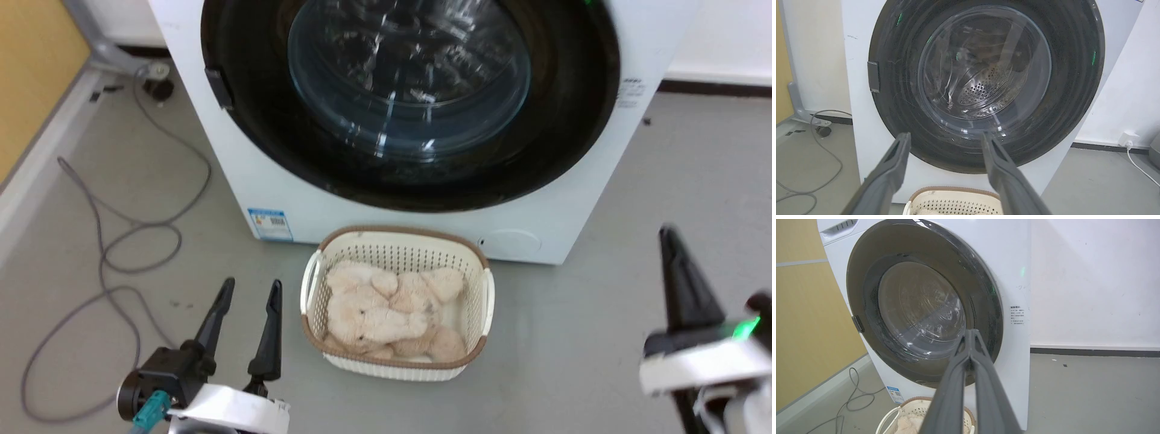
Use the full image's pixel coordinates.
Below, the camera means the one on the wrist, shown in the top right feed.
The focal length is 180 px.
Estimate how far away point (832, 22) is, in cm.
79.8
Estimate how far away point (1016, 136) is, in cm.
47.9
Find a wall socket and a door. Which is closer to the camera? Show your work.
Wall socket: at (1127, 138), depth ≈ 115.7 cm
Door: at (892, 54), depth ≈ 35.5 cm
Comparison: 35.5 < 115.7
Closer to the camera: door
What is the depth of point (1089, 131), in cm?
114.8
